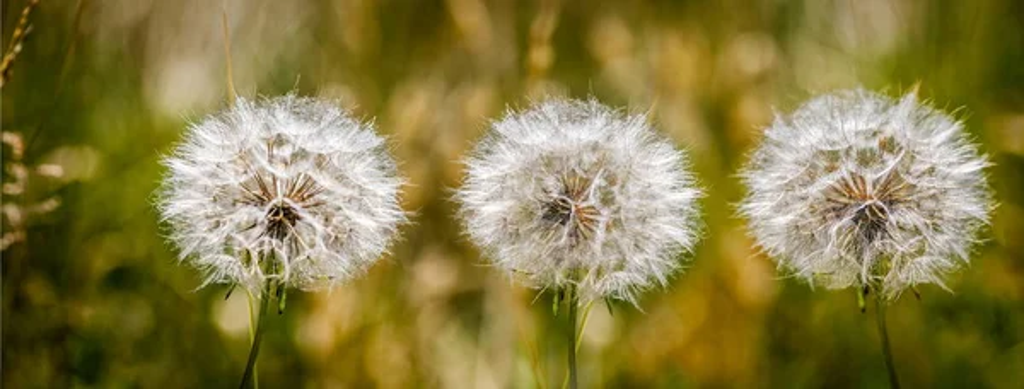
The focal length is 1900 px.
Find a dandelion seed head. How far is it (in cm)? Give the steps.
Position in the image: (867, 193)
Endpoints: (744, 181), (990, 200)
Apparent size = √((990 − 744)² + (200 − 181)²) = 247 px
Real size ≈ 6.0 cm
Depth = focal length × real size / apparent size = 1900 × 6.0 / 247 = 46.2 cm
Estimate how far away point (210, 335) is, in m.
0.54
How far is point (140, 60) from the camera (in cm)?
58.4
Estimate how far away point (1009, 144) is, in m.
0.56
